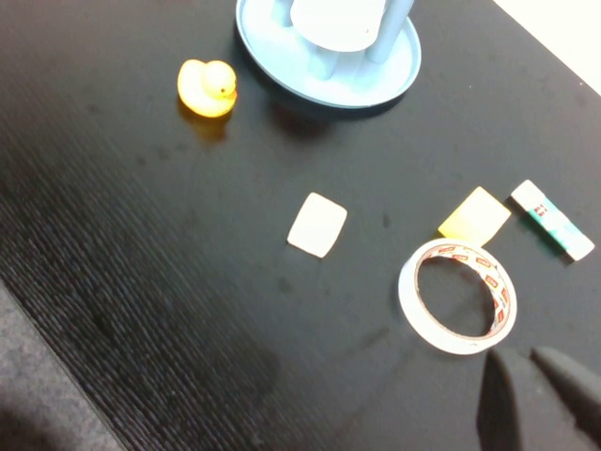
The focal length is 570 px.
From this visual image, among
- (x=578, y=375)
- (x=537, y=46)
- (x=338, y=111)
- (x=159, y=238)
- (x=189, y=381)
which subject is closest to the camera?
(x=578, y=375)

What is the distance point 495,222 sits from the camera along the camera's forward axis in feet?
1.619

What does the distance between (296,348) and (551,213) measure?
0.291 meters

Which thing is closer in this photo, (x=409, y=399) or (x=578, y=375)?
(x=578, y=375)

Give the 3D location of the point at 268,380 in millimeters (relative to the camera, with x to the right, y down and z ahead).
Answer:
(-18, 107, 410)

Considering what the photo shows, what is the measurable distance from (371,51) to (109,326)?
1.230 feet

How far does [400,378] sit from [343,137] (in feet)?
0.753

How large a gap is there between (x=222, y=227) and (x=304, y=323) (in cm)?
10.2

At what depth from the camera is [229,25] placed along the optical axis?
570mm

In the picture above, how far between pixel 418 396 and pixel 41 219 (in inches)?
12.30

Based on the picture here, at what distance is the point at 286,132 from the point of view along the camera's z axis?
0.525 m

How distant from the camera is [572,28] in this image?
67.7 centimetres

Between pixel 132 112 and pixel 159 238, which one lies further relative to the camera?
pixel 132 112

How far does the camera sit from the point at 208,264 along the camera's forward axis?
0.440 meters

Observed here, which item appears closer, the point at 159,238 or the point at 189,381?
the point at 189,381

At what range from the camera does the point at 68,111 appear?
47.3 cm

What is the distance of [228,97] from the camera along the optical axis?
495mm

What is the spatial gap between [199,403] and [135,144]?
0.720 feet

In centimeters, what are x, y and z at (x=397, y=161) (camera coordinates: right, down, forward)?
(10.0, -6.8, 54.4)

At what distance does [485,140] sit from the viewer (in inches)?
23.20

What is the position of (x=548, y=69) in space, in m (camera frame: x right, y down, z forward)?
(0.301, -0.193, 0.675)

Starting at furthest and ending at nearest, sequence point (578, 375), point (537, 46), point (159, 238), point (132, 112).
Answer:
point (537, 46)
point (132, 112)
point (159, 238)
point (578, 375)

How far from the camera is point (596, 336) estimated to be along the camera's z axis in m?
0.507
